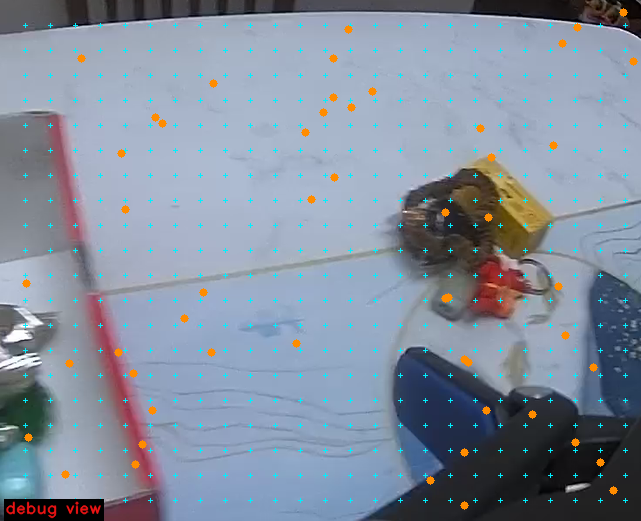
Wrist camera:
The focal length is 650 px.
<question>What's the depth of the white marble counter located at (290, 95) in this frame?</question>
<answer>0.520 m</answer>
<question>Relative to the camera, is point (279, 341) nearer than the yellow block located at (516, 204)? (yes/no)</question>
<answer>yes</answer>
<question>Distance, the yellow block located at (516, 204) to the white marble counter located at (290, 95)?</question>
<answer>0.206 m</answer>
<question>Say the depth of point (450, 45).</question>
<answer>0.618 m</answer>
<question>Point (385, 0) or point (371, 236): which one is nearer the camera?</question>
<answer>point (371, 236)</answer>
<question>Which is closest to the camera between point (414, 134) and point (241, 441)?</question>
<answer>point (241, 441)</answer>
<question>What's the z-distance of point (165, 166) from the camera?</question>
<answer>0.445 m</answer>
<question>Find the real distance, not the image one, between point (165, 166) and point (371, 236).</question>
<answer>0.151 m</answer>
